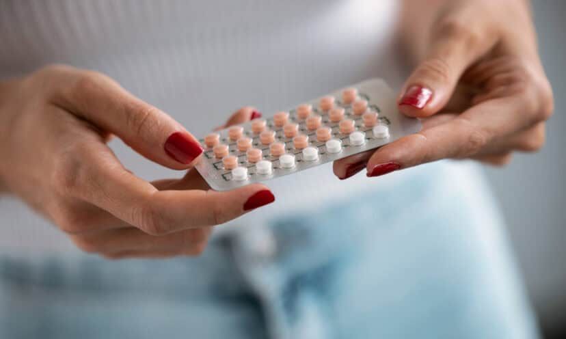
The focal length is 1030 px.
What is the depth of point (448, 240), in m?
0.558
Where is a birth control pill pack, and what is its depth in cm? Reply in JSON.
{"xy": [304, 136], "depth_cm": 43.8}
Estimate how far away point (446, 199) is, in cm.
55.9
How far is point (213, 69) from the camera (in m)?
0.523
